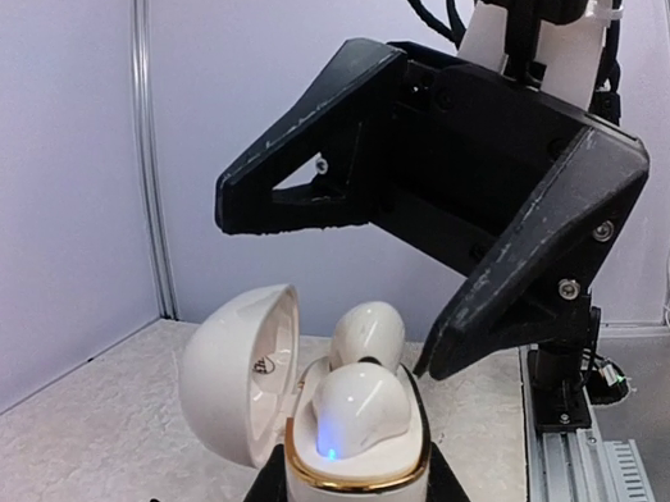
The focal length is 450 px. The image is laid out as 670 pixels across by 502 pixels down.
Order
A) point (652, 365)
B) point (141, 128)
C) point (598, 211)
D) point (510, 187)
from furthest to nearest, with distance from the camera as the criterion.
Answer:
1. point (141, 128)
2. point (652, 365)
3. point (510, 187)
4. point (598, 211)

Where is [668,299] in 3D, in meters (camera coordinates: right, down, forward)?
(0.581, 0.089, 0.640)

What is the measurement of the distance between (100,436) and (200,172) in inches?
21.59

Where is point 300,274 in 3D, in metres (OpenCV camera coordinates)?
(-0.066, 0.045, 0.863)

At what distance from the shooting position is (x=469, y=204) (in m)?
0.146

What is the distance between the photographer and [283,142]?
0.351 ft

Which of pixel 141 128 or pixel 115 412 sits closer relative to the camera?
pixel 115 412

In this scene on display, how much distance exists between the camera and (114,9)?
0.761 m

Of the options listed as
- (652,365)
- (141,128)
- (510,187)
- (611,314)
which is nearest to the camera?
(510,187)

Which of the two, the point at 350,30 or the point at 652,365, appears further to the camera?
the point at 350,30

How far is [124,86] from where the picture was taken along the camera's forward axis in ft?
2.715

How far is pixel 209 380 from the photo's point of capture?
0.259ft

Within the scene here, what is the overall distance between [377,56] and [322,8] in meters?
0.695

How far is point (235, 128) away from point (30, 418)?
620mm

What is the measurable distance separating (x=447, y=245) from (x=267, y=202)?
0.070 m

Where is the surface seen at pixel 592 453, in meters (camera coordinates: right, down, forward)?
(0.276, 0.222, 0.401)

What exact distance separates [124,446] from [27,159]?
481mm

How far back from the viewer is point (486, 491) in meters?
0.387

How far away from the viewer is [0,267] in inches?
22.77

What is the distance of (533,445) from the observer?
44.0 cm

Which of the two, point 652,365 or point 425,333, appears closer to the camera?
point 652,365

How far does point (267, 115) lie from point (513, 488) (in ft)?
2.317

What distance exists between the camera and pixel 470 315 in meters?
0.081
